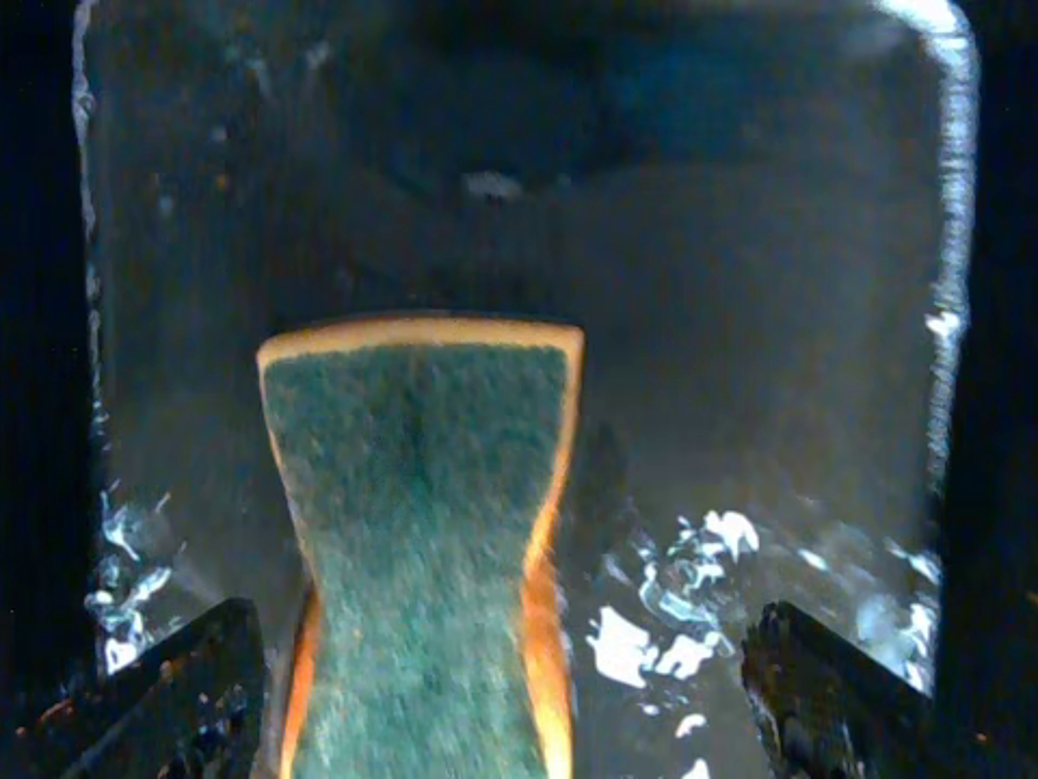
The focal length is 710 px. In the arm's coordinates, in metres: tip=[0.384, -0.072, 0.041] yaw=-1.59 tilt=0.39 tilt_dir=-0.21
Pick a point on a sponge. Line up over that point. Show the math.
Sponge: pixel (422, 403)
Spot straight below the gripper: (492, 587)
Gap right in the image ≈ -0.012 m
Gap up in the image ≈ 0.030 m
Image right, in the arm's axes = (cos(yaw), sin(yaw)) = (cos(-1.59), sin(-1.59)) = (-0.019, -1.000)
Image up, in the arm's axes = (-sin(yaw), cos(yaw)) = (1.000, -0.019)
Move = gap right · image right + gap up · image up = -0.012 · (-0.019, -1.000) + 0.030 · (1.000, -0.019) = (0.030, 0.011) m
Target = tip + move = (0.384, -0.072) + (0.030, 0.011) = (0.414, -0.061) m
Length of the move = √(0.030² + 0.011²) = 0.032 m
Lined up before the move (within 0.02 m)? 0.032 ≥ 0.02, so no
